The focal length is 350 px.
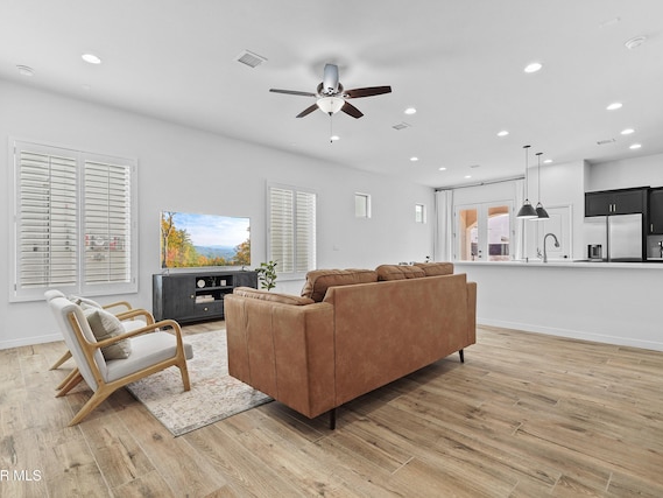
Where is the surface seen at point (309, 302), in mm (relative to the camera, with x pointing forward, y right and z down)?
(2192, -139, 337)

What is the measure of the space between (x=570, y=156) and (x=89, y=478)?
8.47m

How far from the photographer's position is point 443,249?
999 centimetres

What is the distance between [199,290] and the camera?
5.09m

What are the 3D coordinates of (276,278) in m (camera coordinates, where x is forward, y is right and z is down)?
(6.33, -0.99, 0.53)

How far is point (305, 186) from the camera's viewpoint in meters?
6.94

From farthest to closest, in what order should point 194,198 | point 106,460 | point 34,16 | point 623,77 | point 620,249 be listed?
point 620,249, point 194,198, point 623,77, point 34,16, point 106,460

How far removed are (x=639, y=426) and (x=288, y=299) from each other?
2.38 m

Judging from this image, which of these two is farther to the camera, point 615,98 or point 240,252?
point 240,252

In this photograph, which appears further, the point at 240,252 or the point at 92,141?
the point at 240,252

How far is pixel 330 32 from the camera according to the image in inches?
118

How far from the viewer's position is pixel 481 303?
17.6ft

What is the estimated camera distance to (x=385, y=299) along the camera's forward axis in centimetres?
252

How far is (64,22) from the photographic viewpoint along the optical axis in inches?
115

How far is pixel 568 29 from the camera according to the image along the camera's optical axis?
9.71 feet

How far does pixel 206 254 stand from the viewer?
5.44 meters

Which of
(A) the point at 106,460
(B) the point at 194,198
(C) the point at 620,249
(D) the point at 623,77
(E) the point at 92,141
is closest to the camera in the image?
(A) the point at 106,460

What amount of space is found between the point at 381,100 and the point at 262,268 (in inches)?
132

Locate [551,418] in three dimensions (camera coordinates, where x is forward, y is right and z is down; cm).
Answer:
(232, 147, 113)

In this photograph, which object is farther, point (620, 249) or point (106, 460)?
point (620, 249)

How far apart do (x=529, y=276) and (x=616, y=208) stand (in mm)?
3637

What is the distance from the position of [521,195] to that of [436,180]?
2.05 m

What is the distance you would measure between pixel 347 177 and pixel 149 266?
448cm
